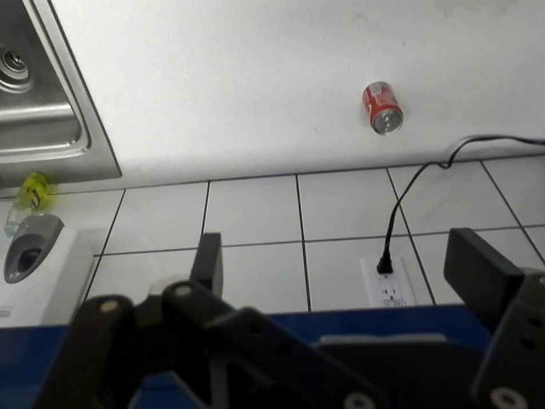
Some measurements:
Query: depth from camera for the sink
Give it in cm.
Result: About 94.1 cm from the camera.
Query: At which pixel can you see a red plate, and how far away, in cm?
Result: No red plate in view, so I can't say.
Query: Find the depth of point (408, 112). Give it in cm.
Result: Depth: 85.7 cm.
Query: Tell me if point (175, 94) is nearer to the camera than 60 cm.
Result: No
